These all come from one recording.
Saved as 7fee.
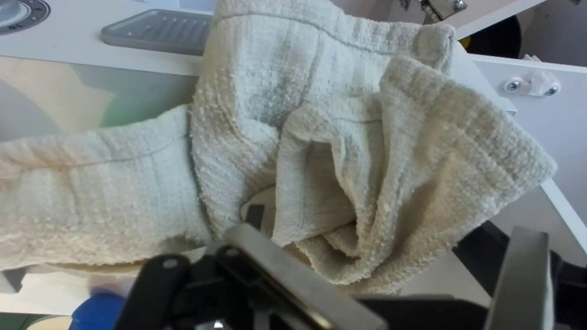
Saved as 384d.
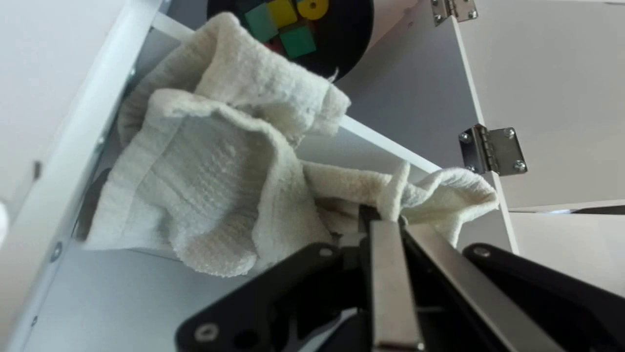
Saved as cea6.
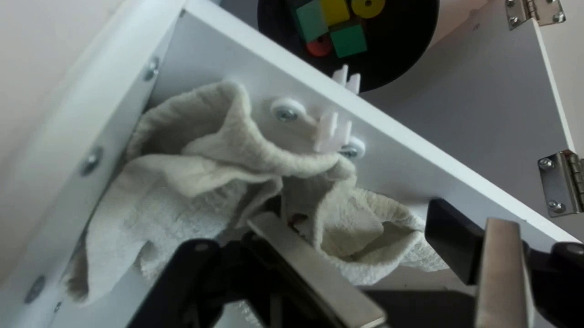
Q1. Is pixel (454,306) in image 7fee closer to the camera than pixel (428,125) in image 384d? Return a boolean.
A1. true

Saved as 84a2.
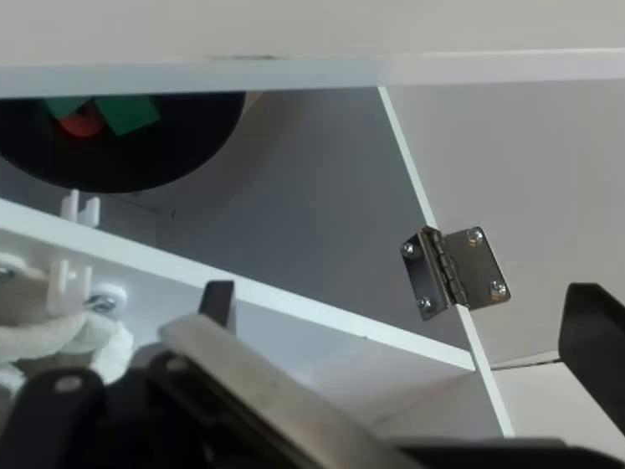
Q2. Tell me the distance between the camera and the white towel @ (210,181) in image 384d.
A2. 151mm

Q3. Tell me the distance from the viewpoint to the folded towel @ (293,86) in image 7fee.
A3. 163mm

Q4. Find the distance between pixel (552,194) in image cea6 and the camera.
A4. 213mm

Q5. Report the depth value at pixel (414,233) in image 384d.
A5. 134mm

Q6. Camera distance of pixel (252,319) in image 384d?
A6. 86mm

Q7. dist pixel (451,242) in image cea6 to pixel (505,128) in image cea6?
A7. 171mm

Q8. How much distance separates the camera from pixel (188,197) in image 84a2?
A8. 478mm

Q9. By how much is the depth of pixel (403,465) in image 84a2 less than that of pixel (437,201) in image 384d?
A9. 84mm

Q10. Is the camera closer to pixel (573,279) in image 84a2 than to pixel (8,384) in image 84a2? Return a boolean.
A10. false

